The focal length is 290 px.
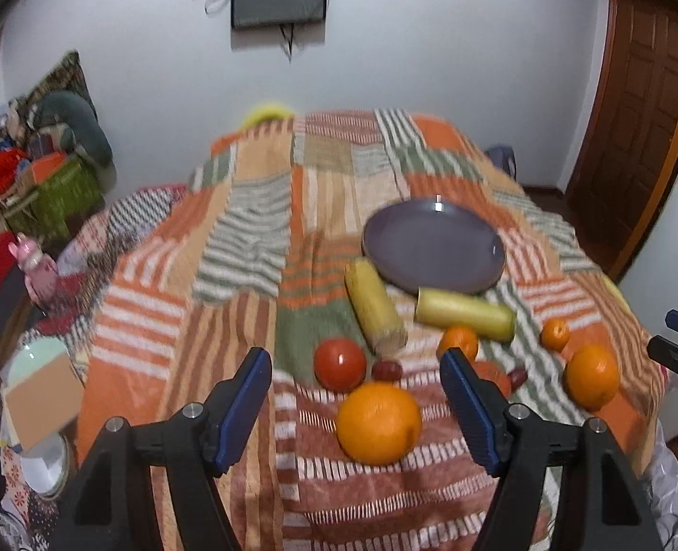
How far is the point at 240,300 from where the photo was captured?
293 millimetres

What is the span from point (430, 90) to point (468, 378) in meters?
1.540

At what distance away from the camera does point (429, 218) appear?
1.350 ft

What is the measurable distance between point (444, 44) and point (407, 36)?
197 millimetres

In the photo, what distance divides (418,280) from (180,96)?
52.90 inches

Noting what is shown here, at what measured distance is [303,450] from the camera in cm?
18.2

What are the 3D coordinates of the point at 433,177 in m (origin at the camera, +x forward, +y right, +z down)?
(0.519, 0.179, -0.187)

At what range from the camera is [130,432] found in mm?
60

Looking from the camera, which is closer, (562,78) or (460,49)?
(460,49)

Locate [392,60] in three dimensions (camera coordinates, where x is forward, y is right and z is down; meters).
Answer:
(1.086, 0.231, -1.005)

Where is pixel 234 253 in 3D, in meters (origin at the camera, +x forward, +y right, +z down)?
(0.367, -0.136, -0.028)

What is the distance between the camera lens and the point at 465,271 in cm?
34.0

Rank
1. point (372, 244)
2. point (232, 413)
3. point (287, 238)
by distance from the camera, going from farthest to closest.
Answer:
point (287, 238), point (372, 244), point (232, 413)

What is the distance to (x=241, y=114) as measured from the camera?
3.786ft

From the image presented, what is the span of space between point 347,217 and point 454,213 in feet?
0.538

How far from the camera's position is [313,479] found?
16.6cm

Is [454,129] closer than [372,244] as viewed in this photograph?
No

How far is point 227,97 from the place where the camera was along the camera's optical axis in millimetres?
1081

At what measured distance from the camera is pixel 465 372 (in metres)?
0.087

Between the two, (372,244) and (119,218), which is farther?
(119,218)

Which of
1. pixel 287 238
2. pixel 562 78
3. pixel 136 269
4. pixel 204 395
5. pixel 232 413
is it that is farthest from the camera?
pixel 562 78

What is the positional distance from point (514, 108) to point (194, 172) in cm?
173.0

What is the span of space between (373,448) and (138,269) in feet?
1.000
